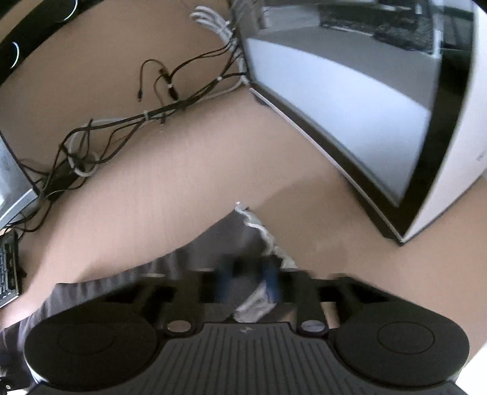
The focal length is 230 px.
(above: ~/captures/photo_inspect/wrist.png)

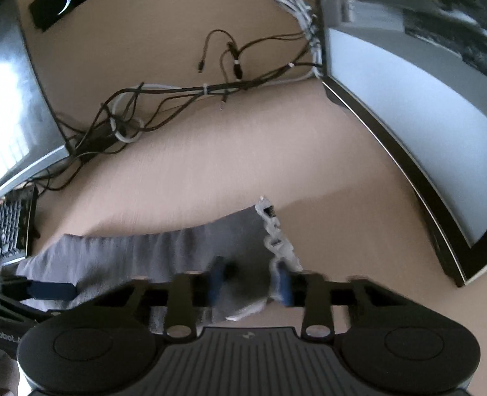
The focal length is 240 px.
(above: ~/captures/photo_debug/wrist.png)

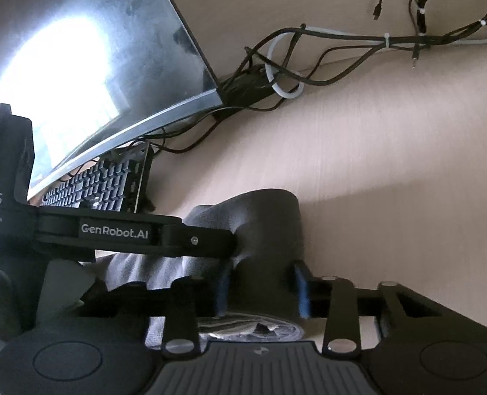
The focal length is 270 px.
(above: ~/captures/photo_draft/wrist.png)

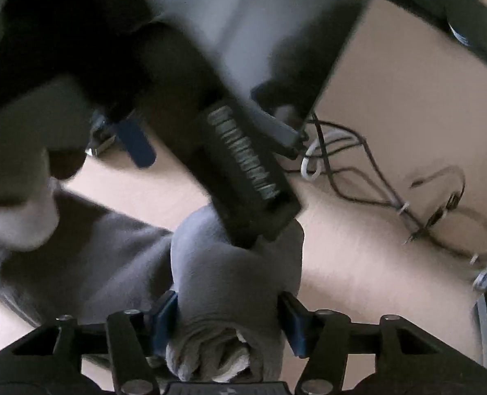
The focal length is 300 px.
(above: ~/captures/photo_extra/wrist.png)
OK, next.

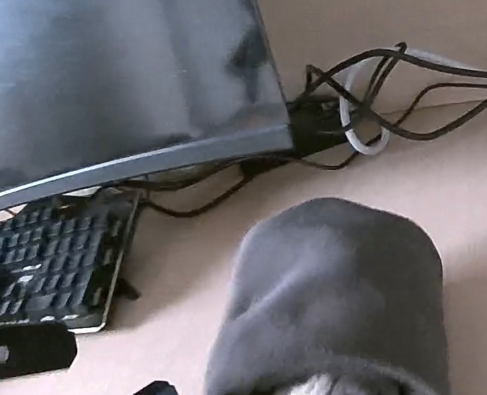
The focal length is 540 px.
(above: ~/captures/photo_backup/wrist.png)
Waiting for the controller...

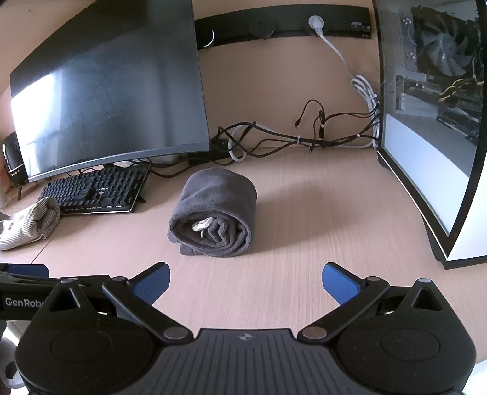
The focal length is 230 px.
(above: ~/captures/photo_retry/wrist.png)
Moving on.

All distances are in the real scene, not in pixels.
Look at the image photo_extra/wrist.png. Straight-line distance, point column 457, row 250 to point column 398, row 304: 18.9 centimeters.
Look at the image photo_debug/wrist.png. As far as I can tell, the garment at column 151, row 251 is 20.7 centimeters from the camera.
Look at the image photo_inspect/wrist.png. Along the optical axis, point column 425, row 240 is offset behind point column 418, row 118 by 6.0 centimeters.
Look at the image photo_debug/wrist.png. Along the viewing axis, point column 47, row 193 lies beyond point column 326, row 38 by 8.1 centimeters.
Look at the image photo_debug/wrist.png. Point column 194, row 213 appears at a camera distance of 23.9 centimeters.
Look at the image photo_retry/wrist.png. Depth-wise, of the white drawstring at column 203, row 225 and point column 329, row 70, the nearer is the white drawstring at column 203, row 225.
